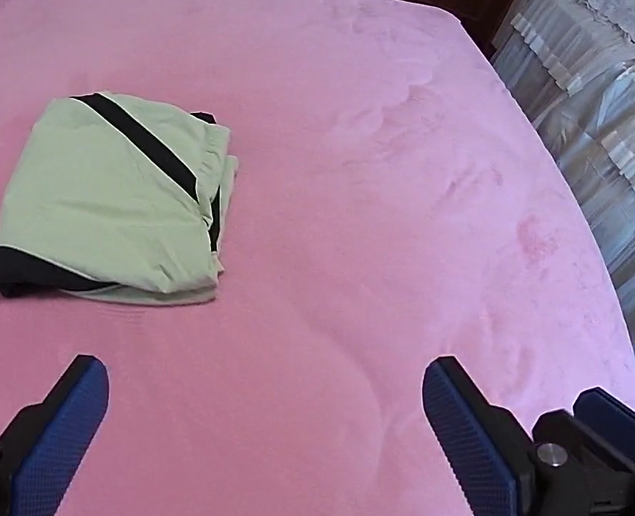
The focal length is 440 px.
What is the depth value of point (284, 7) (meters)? Looks like 1.154 m.
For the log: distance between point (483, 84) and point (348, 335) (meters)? Roughly 1.065 m.
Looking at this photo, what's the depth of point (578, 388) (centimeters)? 69.0 cm from the camera.
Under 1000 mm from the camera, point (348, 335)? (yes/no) Yes
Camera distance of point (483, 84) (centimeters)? Somewhere near 126.8 cm.
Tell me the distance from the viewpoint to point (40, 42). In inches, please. 28.9 in from the camera.
